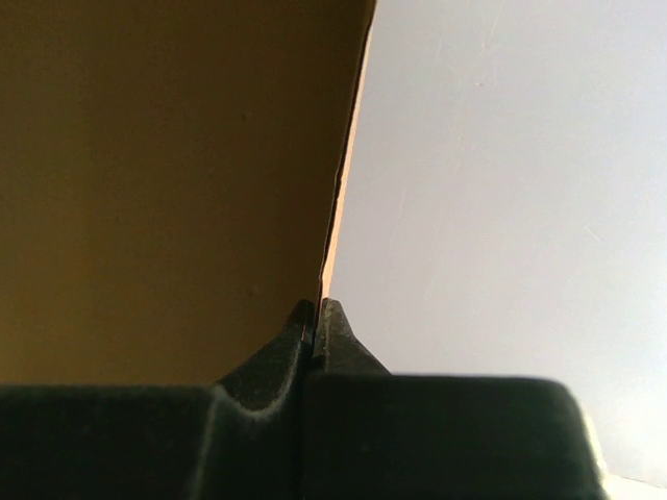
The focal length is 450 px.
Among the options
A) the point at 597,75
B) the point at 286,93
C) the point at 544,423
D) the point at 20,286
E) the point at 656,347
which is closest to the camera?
the point at 544,423

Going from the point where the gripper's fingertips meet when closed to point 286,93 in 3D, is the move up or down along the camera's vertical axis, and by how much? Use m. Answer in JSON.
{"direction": "up", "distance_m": 0.070}

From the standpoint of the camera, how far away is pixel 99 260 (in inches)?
6.41

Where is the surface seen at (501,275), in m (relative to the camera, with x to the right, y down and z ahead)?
(0.237, 0.036, 0.632)

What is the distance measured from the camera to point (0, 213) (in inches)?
6.35

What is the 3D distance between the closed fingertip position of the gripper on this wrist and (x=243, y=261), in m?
0.033

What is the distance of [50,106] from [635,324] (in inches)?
29.39

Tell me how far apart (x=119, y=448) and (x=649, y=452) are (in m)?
1.004

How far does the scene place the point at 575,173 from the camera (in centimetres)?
54.9

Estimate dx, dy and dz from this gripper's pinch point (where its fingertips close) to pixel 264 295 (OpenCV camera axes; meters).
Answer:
(-0.020, -0.003, 0.014)

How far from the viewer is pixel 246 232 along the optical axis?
0.158m

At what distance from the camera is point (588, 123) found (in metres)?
0.519

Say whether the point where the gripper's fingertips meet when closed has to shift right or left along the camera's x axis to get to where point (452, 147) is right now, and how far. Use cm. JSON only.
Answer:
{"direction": "right", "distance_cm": 15.1}

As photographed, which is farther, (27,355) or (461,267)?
(461,267)

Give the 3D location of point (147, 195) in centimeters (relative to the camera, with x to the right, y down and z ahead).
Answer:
(-6.4, -1.9, 15.5)

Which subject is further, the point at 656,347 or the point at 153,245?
the point at 656,347

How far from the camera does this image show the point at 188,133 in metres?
0.150

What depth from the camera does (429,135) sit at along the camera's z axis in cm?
54.6

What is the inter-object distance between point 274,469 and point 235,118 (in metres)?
0.119

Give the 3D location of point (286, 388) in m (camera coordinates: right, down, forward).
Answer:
(-0.008, 0.023, 0.075)

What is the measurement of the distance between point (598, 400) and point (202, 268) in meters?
0.783

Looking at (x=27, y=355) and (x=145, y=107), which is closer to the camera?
(x=145, y=107)

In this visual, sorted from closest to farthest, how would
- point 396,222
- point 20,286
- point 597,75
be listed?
point 20,286 < point 597,75 < point 396,222

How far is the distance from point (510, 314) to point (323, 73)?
601 mm

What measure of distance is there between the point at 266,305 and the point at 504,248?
0.516 meters

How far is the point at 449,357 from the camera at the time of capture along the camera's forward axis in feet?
2.353

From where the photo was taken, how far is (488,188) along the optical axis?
57.1 centimetres
